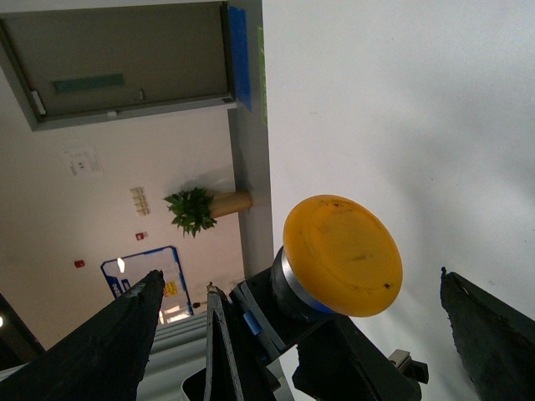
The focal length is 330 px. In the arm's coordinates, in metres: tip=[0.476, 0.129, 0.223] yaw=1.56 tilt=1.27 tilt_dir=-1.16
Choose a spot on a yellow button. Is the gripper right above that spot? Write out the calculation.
Yellow button: pixel (343, 255)
Where the gripper would land: (293, 278)
Error right in the picture ≈ 0.005 m
Error up in the picture ≈ 0.015 m
Picture right, in the arm's axes = (cos(yaw), sin(yaw)) = (cos(1.56), sin(1.56)) = (0.011, 1.000)
Picture up, in the arm's axes = (-sin(yaw), cos(yaw)) = (-1.000, 0.011)
Move = error right × picture right + error up × picture up = 0.005 × (0.011, 1.000) + 0.015 × (-1.000, 0.011) = (-0.015, 0.005) m
New position = tip + move = (0.476, 0.129) + (-0.015, 0.005) = (0.461, 0.134) m
Length of the move = √((-0.015)² + 0.005²) = 0.016 m
Lined up (within 0.02 m)? 0.016 < 0.02, so yes
